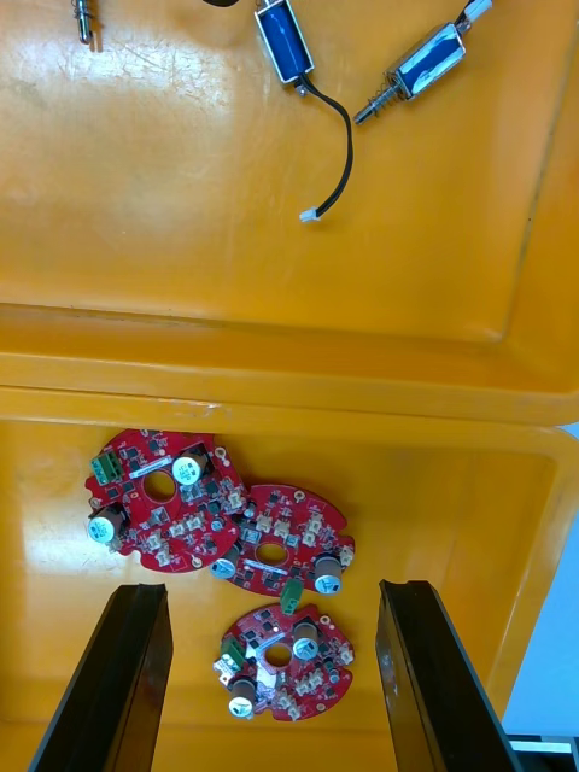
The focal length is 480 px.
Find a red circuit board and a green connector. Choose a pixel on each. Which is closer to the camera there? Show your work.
Red circuit board: at (198, 526), depth ≈ 26.6 cm
Green connector: at (292, 591), depth ≈ 29.5 cm
Depths: 26.6 < 29.5
Answer: red circuit board
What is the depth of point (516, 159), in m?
0.232
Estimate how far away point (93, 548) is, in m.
0.295
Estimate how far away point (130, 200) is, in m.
0.233
